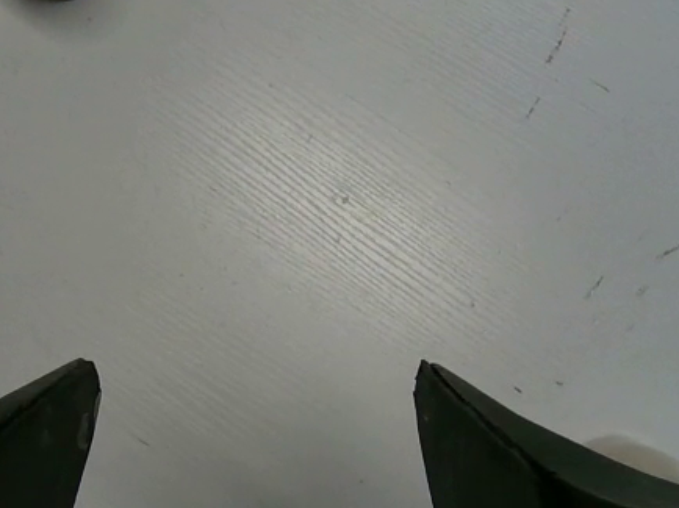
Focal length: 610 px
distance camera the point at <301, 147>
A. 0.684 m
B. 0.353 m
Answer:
B
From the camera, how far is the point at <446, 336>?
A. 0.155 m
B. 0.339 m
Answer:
B
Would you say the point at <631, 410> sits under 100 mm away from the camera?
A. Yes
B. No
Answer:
B
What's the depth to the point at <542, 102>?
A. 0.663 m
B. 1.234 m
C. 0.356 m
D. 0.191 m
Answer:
C
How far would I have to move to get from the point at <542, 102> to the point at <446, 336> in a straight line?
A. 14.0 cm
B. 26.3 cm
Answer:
A
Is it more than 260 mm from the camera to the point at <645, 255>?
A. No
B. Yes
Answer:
B
